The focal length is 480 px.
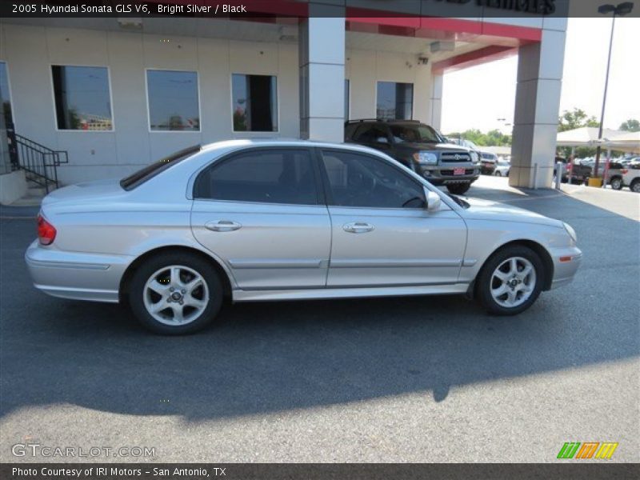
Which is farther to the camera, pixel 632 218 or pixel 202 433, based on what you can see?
pixel 632 218

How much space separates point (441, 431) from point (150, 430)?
66.4 inches

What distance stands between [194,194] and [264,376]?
1.56m

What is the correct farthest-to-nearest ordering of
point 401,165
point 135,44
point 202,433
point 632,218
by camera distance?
point 135,44
point 632,218
point 401,165
point 202,433

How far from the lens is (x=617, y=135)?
35.3m

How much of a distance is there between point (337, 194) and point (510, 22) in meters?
11.9

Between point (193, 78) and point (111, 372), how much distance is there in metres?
12.8

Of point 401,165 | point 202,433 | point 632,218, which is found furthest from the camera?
point 632,218

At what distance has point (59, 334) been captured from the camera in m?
3.97

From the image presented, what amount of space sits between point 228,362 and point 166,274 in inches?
34.9

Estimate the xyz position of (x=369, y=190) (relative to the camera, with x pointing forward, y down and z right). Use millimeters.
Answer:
(4234, -444, 437)

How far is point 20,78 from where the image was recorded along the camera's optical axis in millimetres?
12914

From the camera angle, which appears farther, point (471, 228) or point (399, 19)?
point (399, 19)

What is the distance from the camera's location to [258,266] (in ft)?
12.8

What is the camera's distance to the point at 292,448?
103 inches

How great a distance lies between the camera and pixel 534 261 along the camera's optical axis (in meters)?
4.51

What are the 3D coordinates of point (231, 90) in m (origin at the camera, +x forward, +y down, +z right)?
(14.95, -4.68, -2.77)

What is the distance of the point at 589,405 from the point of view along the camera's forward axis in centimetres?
312

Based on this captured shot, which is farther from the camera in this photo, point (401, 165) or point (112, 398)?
point (401, 165)

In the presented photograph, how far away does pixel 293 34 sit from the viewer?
44.9 ft

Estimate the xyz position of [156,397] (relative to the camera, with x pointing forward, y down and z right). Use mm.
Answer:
(3066, 1011, -1052)

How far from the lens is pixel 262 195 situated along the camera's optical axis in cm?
400

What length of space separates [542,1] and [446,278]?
12760 mm
